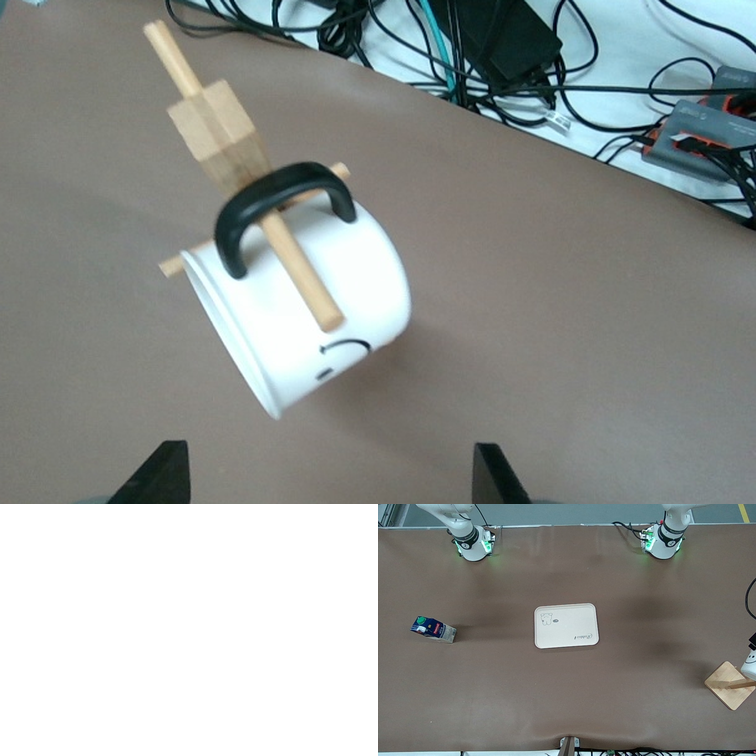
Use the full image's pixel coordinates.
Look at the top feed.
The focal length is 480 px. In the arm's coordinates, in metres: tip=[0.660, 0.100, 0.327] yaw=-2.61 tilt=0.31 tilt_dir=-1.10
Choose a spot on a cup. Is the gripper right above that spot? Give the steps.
Cup: at (377, 282)
Spot straight below the gripper: (347, 420)
Gap right in the picture ≈ 0.019 m
Gap up in the picture ≈ 0.076 m
Picture right, in the arm's axes = (cos(yaw), sin(yaw)) = (cos(-2.61), sin(-2.61)) = (-0.862, -0.507)
Picture up, in the arm's axes = (-sin(yaw), cos(yaw)) = (0.507, -0.862)
Move = gap right × picture right + gap up × picture up = 0.019 × (-0.862, -0.507) + 0.076 × (0.507, -0.862) = (0.022, -0.075) m
Target = tip + move = (0.660, 0.100) + (0.022, -0.075) = (0.682, 0.025) m
Distance to move = √(0.022² + (-0.075)²) = 0.078 m
Lined up (within 0.02 m)? 0.078 ≥ 0.02, so no
